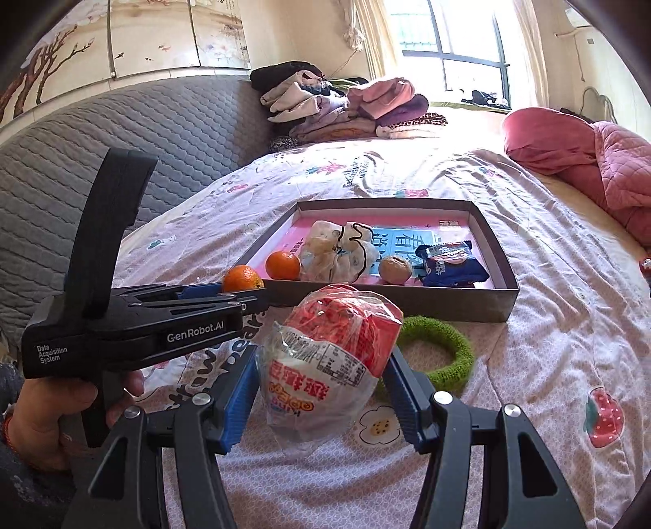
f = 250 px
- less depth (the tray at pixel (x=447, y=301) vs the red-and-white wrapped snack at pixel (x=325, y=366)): the red-and-white wrapped snack
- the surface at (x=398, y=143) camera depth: 79.2 cm
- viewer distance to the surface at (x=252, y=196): 58.3 cm
